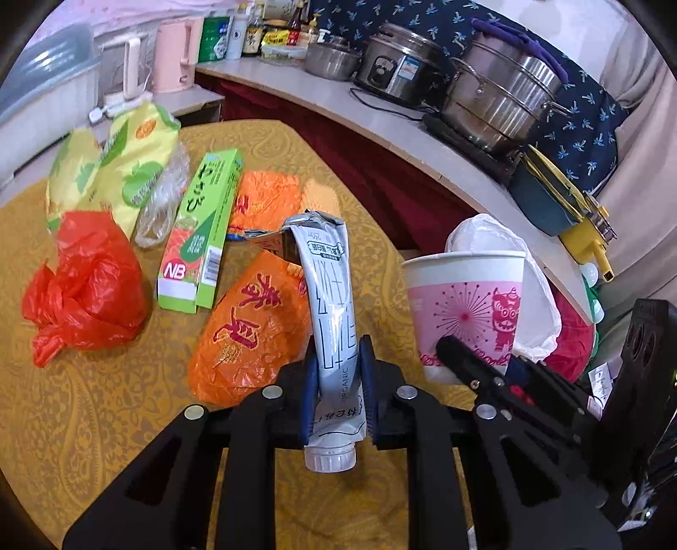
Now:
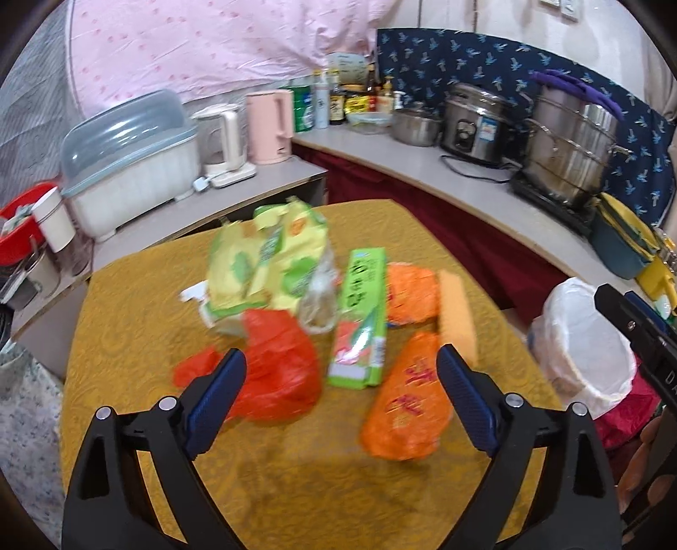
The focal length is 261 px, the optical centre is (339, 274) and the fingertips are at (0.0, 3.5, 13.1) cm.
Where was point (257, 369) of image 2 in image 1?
[71, 282]
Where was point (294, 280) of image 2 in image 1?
[135, 188]
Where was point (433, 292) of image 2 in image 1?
[294, 202]
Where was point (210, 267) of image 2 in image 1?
[54, 177]
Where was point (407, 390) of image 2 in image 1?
[240, 314]
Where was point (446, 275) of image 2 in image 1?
[317, 185]
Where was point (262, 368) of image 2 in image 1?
[76, 280]
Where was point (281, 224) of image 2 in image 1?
[126, 125]
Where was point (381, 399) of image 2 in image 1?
[211, 325]
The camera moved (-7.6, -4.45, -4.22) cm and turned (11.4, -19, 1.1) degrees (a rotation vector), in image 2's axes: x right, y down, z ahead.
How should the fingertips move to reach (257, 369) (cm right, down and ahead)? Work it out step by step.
In image 1: (71, 282)
Lens distortion: too large to triangulate
Depth by eye: about 20.4 cm
Right of the camera: about -7.0 cm
Down from the camera: about 8.1 cm
From the fingertips = (right, down, depth) - fingertips = (-7.0, 8.1, 20.4) - (0.0, 3.5, 13.1) = (-7.0, 4.6, 7.3) cm
Between the fingers? no
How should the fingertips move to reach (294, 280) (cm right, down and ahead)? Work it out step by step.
In image 1: (135, 188)
Lens distortion: too large to triangulate
Depth by eye: about 29.8 cm
Right of the camera = (x - centre x) * depth / focal length = (294 - 339) * 29.8 / 261 = -5.1 cm
Down from the camera = (y - centre y) * depth / focal length = (280 - 274) * 29.8 / 261 = 0.7 cm
From the fingertips = (right, down, depth) - fingertips = (-5.1, 0.7, 29.8) - (0.0, 3.5, 13.1) = (-5.1, -2.8, 16.7) cm
Between the fingers? no
